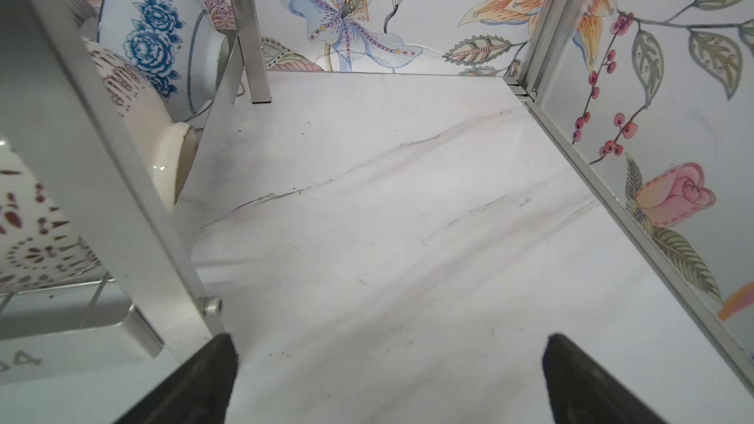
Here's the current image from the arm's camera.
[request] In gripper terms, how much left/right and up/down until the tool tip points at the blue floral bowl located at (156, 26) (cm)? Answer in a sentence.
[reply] Shift 14.7 centimeters left and 7.4 centimeters up.
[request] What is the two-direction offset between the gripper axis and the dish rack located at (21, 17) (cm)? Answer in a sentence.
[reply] It needs 7.2 centimeters left and 8.5 centimeters up.
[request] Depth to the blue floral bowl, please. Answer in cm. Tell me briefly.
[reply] Looks like 20.4 centimeters.
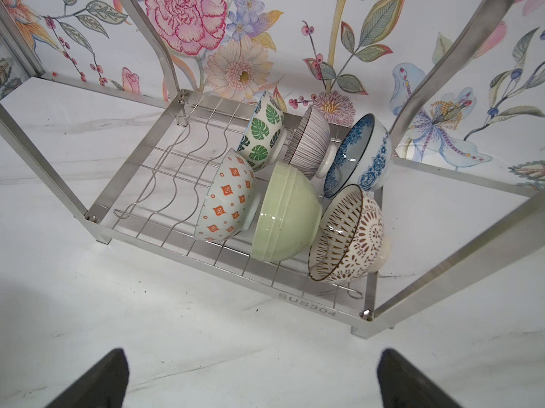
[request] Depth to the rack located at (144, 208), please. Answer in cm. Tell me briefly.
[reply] Looks like 41.9 centimeters.
